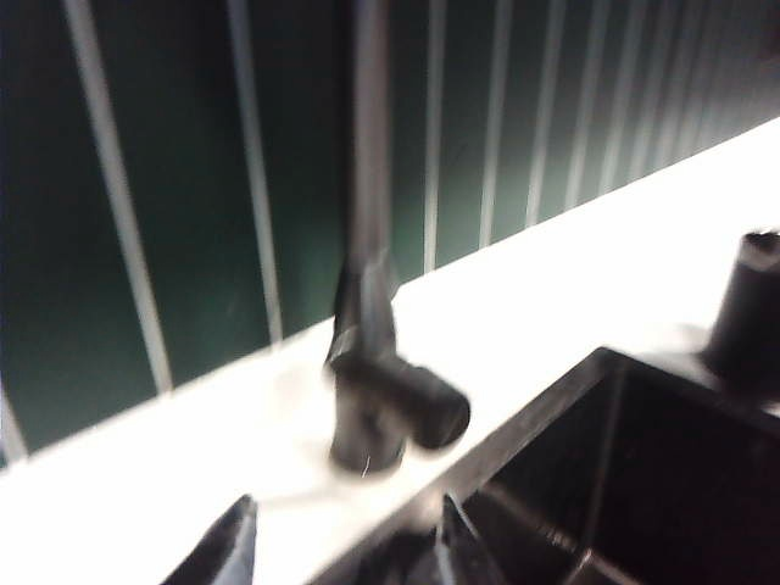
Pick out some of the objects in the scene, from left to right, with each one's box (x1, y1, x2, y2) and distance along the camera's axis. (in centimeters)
black faucet: [327, 0, 470, 474], 29.2 cm
black sink: [356, 349, 780, 585], 47.1 cm

